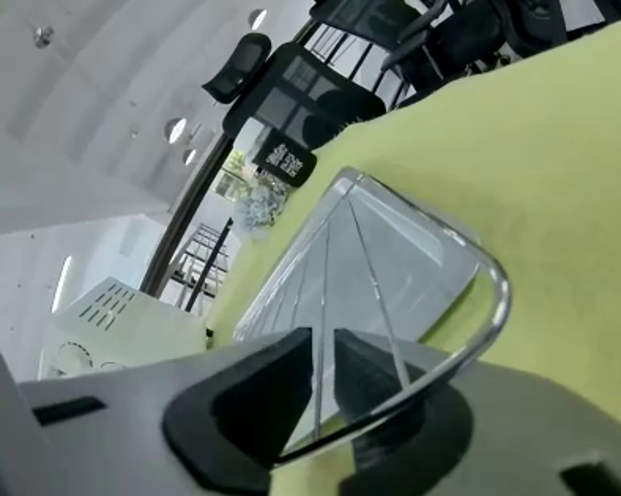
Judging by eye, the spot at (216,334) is 49.5 centimeters from the camera.
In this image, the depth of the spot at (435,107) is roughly 20.5 centimeters.
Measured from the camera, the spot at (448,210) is 15.0 centimeters away.
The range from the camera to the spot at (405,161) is 21.4 centimeters.
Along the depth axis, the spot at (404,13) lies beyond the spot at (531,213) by 65.9 centimeters.
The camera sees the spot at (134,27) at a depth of 199.9 centimeters.
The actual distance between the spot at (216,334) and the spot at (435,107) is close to 55.6 centimeters.
